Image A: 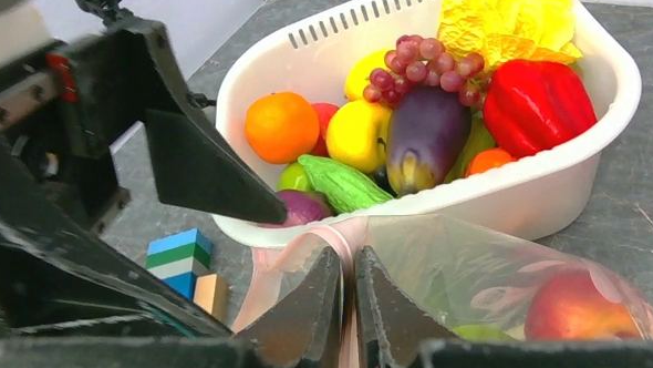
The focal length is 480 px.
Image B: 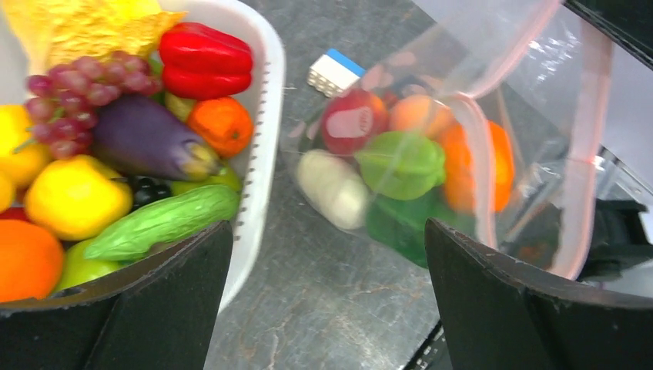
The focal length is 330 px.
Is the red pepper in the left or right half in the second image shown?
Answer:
left
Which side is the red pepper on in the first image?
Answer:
right
